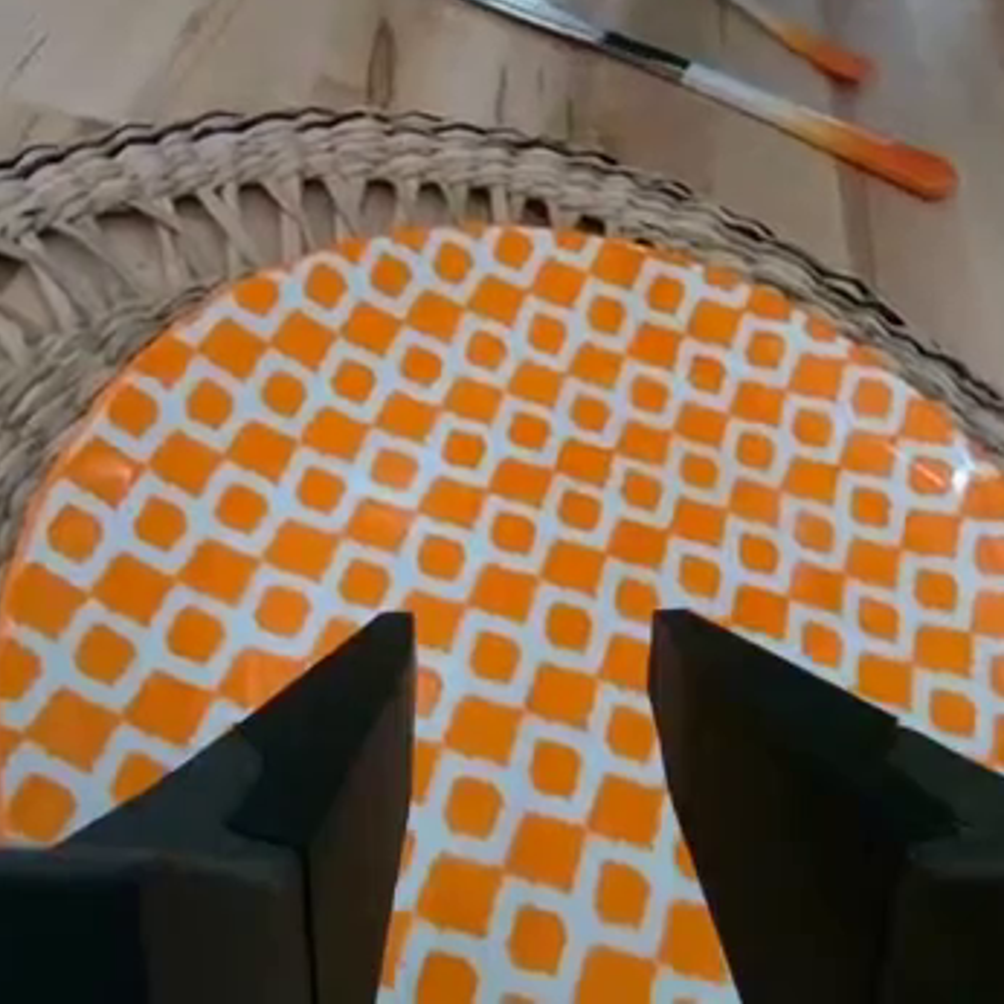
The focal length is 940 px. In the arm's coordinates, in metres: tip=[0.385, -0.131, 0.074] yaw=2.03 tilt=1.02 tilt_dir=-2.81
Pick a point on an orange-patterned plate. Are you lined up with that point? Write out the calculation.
Orange-patterned plate: pixel (520, 433)
Where the gripper would land if lowered vertically: (431, 830)
Offset right in the image ≈ 0.018 m
Offset up in the image ≈ 0.088 m
Image right, in the arm's axes = (cos(yaw), sin(yaw)) = (cos(2.03), sin(2.03)) = (-0.443, 0.896)
Image up, in the arm's axes = (-sin(yaw), cos(yaw)) = (-0.896, -0.443)
Move = offset right × image right + offset up × image up = 0.018 × (-0.443, 0.896) + 0.088 × (-0.896, -0.443) = (-0.087, -0.023) m
New position = tip + move = (0.385, -0.131) + (-0.087, -0.023) = (0.298, -0.154) m
Length of the move = √((-0.087)² + (-0.023)²) = 0.090 m
Lined up (within 0.02 m)? 0.090 ≥ 0.02, so no
